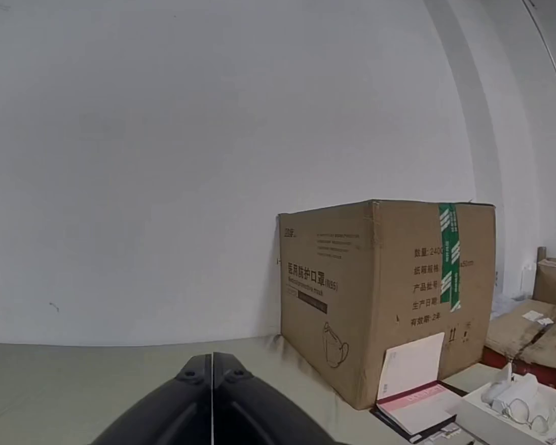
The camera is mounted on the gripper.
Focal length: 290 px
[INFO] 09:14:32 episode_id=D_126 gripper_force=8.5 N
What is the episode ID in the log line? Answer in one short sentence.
The episode ID is D_126.

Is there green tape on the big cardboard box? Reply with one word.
Yes

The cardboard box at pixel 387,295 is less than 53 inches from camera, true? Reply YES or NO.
YES

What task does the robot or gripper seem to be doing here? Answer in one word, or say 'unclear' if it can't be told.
Unclear

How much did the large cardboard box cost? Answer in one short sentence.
The photo doesn't show what the box cost, so I can't tell.

